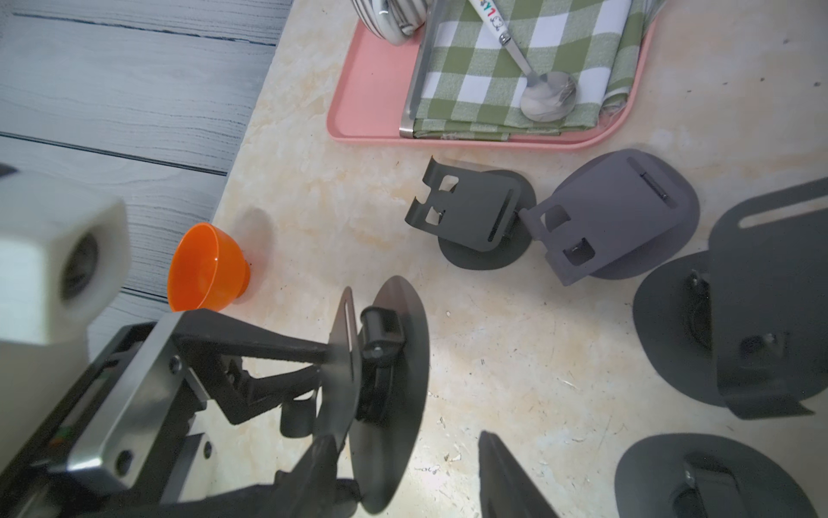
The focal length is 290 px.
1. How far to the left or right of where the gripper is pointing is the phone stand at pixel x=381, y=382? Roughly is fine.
My estimate is 0.01 m left.
